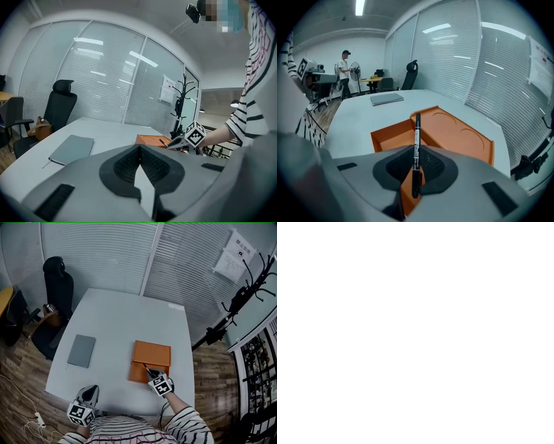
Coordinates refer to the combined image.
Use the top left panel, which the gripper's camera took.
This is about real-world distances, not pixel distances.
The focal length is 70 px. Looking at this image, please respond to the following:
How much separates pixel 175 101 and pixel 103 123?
1.384 metres

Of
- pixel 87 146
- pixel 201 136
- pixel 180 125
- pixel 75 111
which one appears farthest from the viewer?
pixel 180 125

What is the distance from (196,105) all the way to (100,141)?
8.573 ft

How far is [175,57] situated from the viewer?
128.2cm

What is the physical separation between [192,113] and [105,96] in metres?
2.301

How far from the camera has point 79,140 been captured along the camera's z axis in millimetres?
291

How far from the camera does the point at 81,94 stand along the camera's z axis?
0.749 metres

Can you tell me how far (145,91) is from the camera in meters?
1.091

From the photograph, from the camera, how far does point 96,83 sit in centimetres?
80.4

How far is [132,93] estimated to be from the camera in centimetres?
101.6

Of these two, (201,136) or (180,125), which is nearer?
(201,136)

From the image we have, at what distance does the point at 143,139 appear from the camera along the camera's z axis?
0.428 meters

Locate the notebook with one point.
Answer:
[73,148]

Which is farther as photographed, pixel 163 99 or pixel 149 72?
pixel 163 99

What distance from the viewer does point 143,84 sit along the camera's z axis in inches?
41.90

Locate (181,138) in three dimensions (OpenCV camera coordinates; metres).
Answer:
(0.220, 0.141, 0.309)

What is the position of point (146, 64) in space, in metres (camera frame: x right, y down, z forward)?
(0.127, -0.786, 1.045)

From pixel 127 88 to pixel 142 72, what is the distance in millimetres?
378
